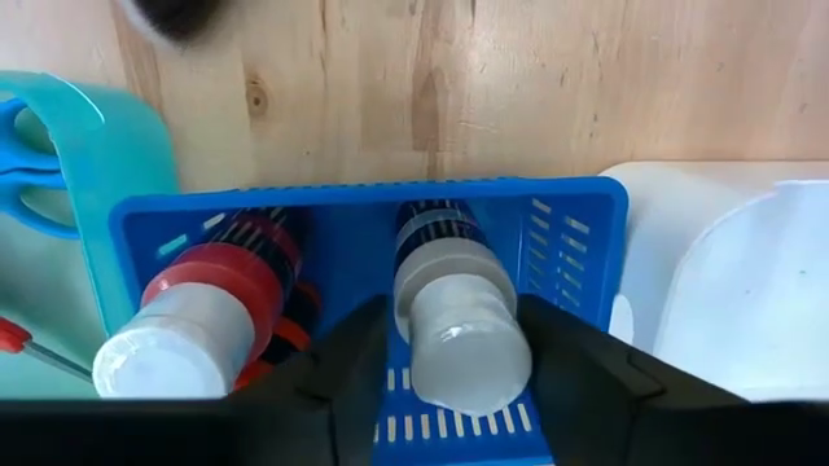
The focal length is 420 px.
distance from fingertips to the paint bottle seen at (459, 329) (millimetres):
22
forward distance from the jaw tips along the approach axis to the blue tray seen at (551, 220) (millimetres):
59
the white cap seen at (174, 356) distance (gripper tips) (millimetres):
65
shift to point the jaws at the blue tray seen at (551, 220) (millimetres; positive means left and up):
[-41, +6]
